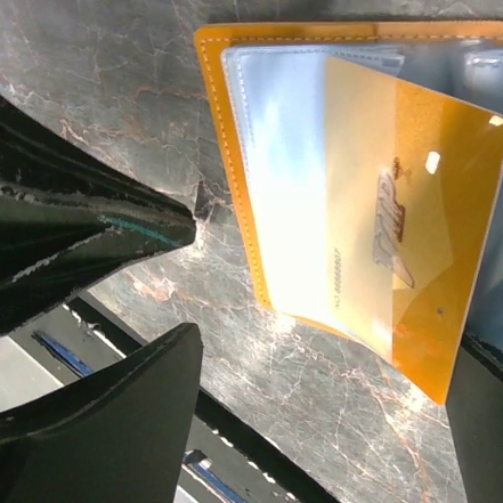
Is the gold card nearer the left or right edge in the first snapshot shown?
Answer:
Right
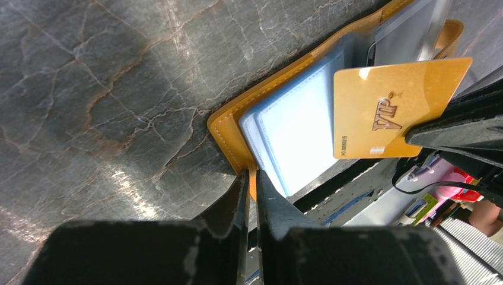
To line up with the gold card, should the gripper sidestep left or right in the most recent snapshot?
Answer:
Right
